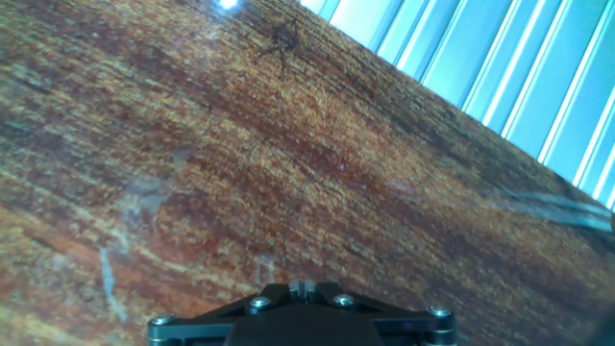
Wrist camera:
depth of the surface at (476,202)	0.322 metres
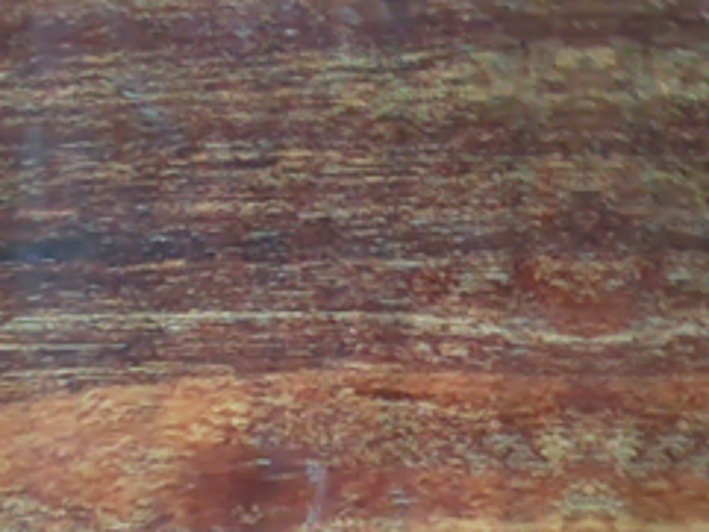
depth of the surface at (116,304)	0.428 metres
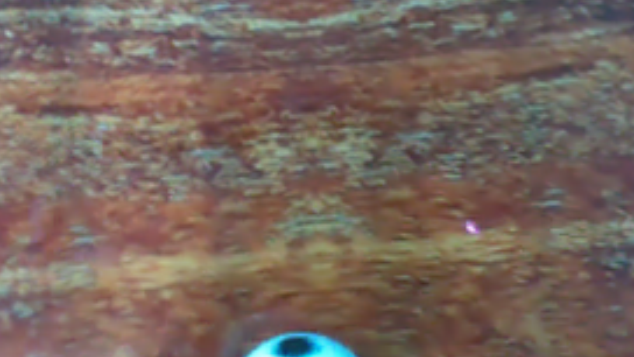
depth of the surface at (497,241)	0.284 metres
